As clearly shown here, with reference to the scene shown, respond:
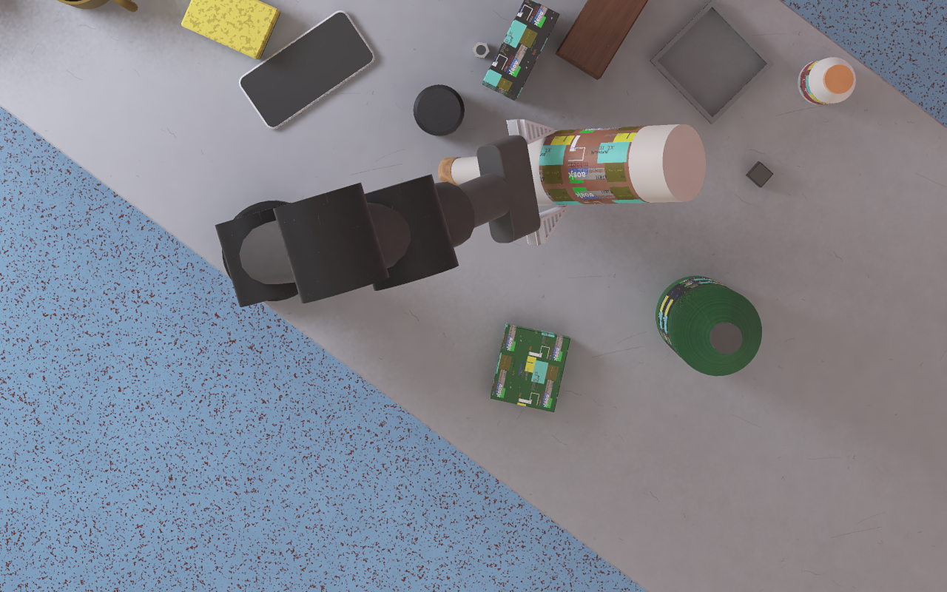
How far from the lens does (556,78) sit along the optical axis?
2.59m

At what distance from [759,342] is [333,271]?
1.610 feet

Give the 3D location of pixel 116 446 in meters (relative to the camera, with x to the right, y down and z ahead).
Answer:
(-0.492, 0.208, 3.276)

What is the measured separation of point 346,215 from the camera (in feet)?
6.93

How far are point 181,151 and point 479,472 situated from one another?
86.2cm

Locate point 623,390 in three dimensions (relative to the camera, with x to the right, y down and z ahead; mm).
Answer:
(165, 104, 2610)

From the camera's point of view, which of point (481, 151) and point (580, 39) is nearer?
point (481, 151)

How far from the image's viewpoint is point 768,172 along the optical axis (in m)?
2.58

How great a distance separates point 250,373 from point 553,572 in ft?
1.64

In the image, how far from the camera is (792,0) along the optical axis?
3.24 metres

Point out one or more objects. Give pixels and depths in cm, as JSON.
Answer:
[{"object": "box", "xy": [530, 367], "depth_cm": 257.8}, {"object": "phone", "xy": [306, 69], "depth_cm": 257.8}]

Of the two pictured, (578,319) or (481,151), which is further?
(578,319)

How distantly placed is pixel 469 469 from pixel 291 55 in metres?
0.89

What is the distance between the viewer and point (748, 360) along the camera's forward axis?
236.8 cm

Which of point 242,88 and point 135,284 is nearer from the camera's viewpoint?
point 242,88

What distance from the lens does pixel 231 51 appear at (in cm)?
258.4

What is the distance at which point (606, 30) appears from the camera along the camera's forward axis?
2521mm

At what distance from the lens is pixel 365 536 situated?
10.780ft
